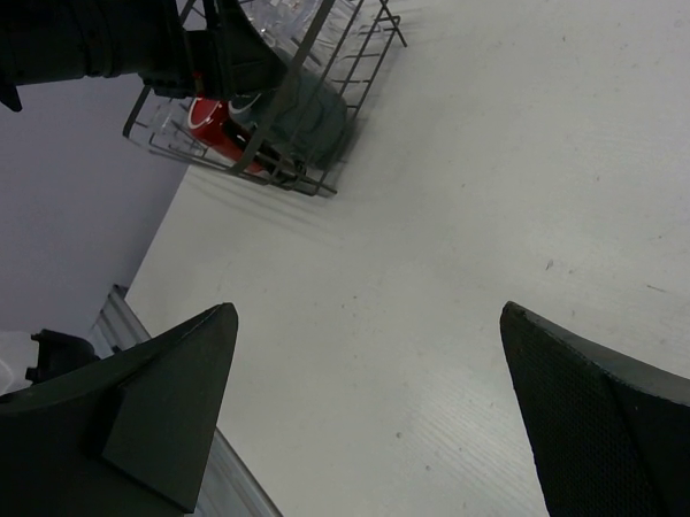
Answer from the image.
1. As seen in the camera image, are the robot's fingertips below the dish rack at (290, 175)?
yep
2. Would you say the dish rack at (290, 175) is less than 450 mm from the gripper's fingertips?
yep
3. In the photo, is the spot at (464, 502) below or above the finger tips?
below
